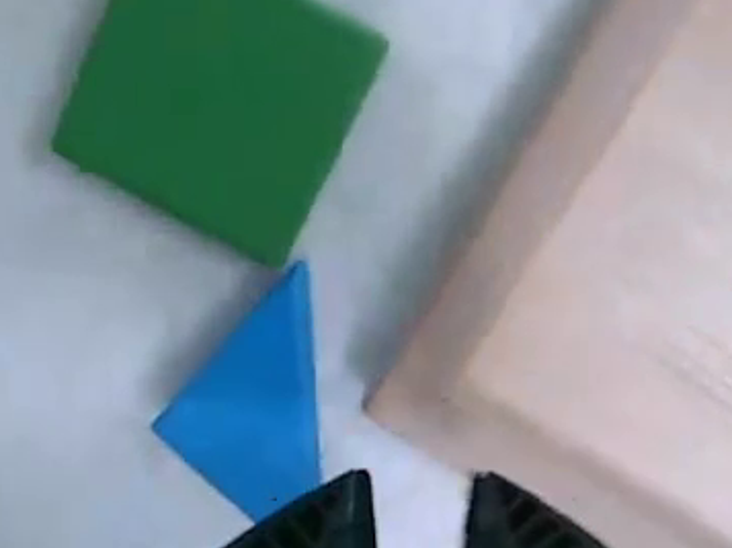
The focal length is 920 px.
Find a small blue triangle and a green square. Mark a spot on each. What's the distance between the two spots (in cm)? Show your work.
Small blue triangle: pixel (240, 421), depth ≈ 14.3 cm
Green square: pixel (218, 93), depth ≈ 12.9 cm
Gap across the image ≈ 4.6 cm
Depth gap = 14.3 - 12.9 = 1.4 cm
Straight-line distance = sqrt(gap across the image^2 + depth gap^2) = sqrt(4.6^2 + 1.4^2) = 4.8 cm
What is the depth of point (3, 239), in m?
0.140
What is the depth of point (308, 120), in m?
0.129
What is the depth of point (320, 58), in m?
0.128
